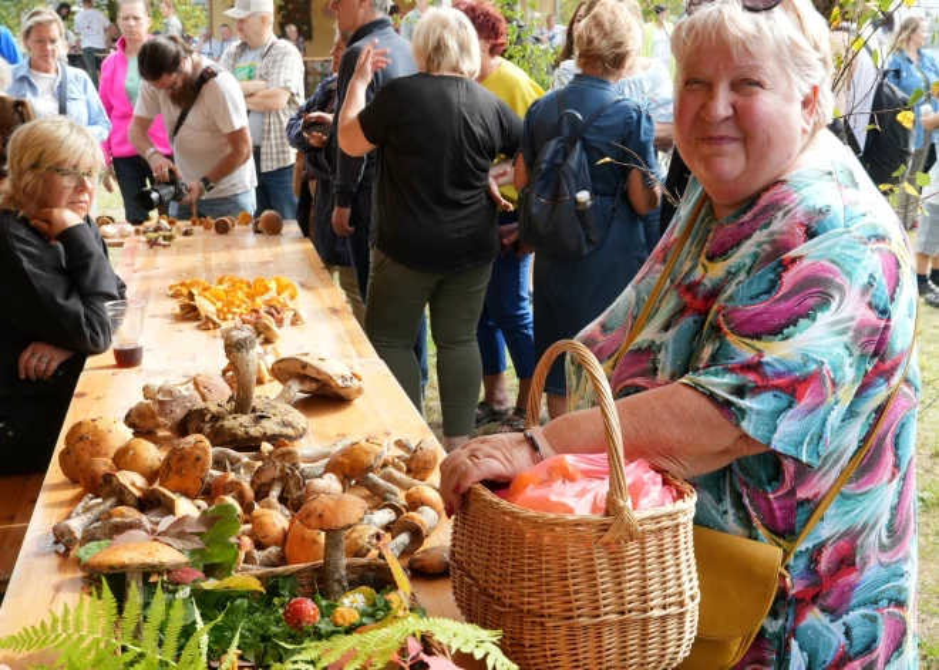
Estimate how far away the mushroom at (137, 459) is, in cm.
198.6
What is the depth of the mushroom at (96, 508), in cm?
183.5
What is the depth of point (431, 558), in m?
1.681
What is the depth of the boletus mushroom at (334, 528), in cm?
144.8
